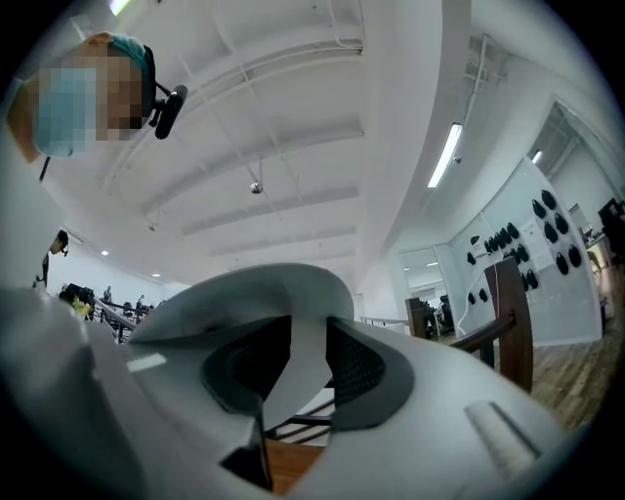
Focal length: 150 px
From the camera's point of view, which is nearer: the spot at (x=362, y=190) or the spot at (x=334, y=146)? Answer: The spot at (x=334, y=146) is in front.
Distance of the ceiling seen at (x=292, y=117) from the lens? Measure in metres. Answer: Depth: 1.8 meters.
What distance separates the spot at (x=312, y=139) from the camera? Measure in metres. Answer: The camera is 2.1 meters from the spot at (x=312, y=139).
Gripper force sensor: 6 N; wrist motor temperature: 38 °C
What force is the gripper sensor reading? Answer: 6 N
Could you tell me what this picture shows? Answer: A fisheye view past a pale gripper with dark pads shows a bright white indoor space, with a masked person wearing a head-mounted device at the upper left and rows of black items on a white panel at the right.
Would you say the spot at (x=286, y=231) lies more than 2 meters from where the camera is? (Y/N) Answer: Y
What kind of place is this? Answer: A large indoor room, like a workspace or lab
